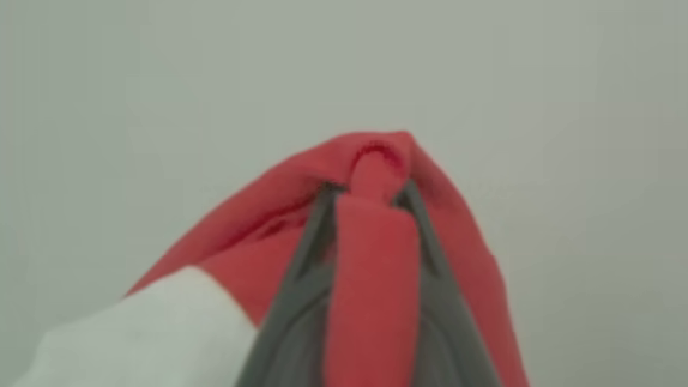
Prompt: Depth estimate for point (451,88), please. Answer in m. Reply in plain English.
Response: Point (451,88) is at a depth of 0.41m.

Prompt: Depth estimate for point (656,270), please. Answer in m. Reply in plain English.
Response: Point (656,270) is at a depth of 0.44m.

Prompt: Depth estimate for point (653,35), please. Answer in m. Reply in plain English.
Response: Point (653,35) is at a depth of 0.41m.

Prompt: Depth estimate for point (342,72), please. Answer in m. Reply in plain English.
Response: Point (342,72) is at a depth of 0.41m.

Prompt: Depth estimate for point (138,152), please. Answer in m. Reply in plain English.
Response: Point (138,152) is at a depth of 0.41m.

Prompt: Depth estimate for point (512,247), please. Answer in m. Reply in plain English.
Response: Point (512,247) is at a depth of 0.43m.

